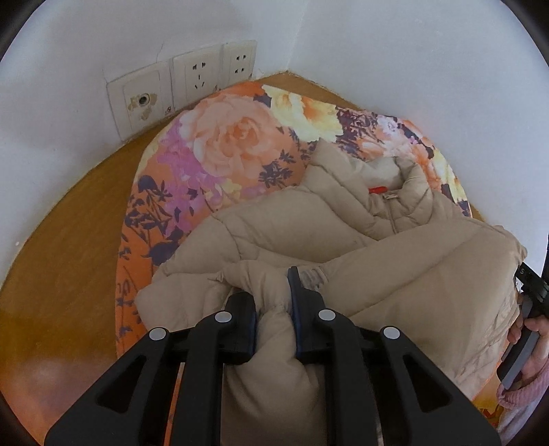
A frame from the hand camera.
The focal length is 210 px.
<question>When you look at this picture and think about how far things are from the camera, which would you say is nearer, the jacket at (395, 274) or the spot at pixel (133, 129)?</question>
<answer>The jacket at (395, 274), by the look of it.</answer>
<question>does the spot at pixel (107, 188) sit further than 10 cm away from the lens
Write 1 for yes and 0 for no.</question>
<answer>1</answer>
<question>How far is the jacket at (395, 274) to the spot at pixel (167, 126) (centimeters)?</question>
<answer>Roughly 26.5 cm in a straight line.</answer>
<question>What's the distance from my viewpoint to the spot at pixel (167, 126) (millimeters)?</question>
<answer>Somewhere near 201 mm.</answer>
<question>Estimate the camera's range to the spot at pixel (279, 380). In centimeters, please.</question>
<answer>The depth is 6.5 cm.</answer>
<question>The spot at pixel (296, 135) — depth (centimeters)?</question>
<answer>Somewhere near 24.7 cm.</answer>
